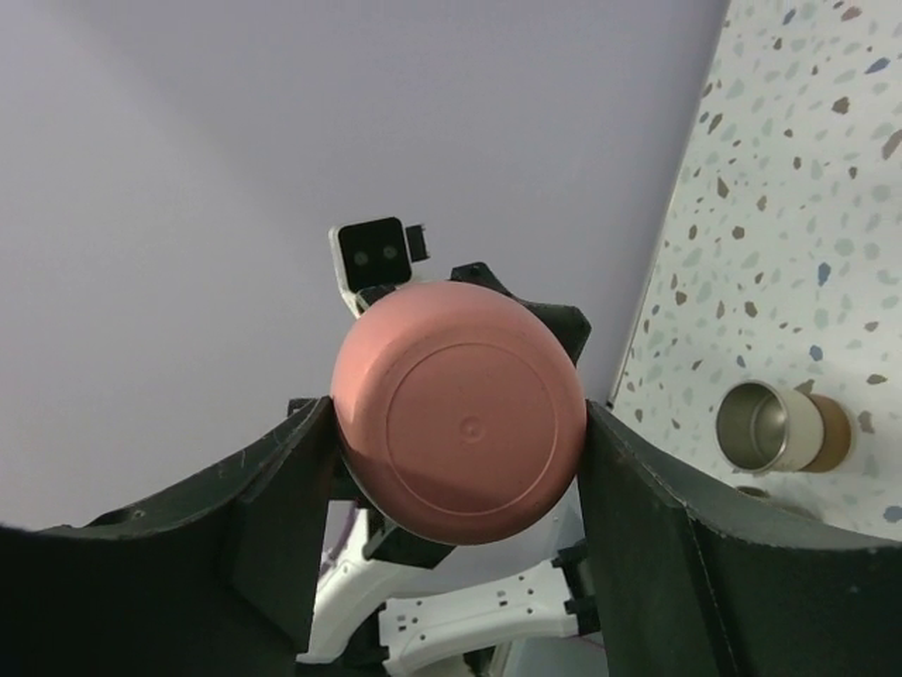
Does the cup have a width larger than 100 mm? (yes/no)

no

